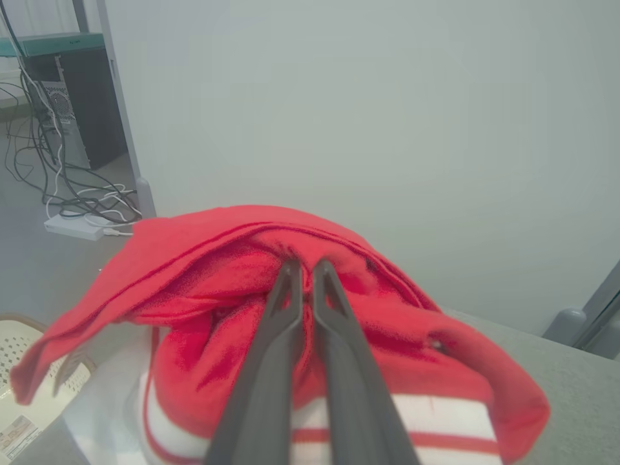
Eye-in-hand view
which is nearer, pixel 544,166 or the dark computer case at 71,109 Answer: Pixel 544,166
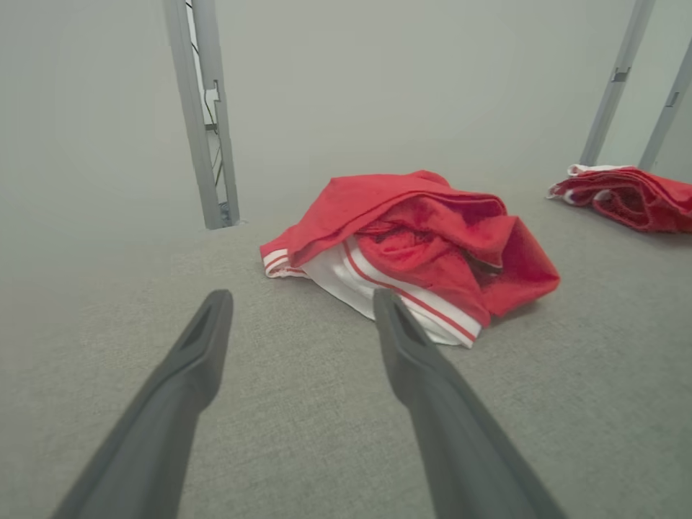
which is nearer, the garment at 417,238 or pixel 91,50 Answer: The garment at 417,238
